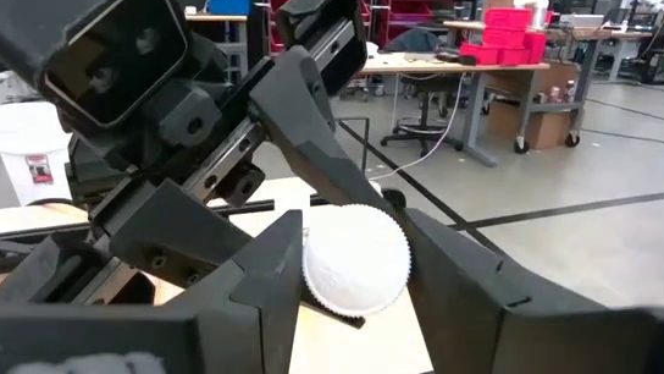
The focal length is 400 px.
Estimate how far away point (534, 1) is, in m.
2.863
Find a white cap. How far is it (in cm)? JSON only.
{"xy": [357, 252], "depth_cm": 9.5}
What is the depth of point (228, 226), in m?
0.136
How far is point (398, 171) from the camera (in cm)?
288.9
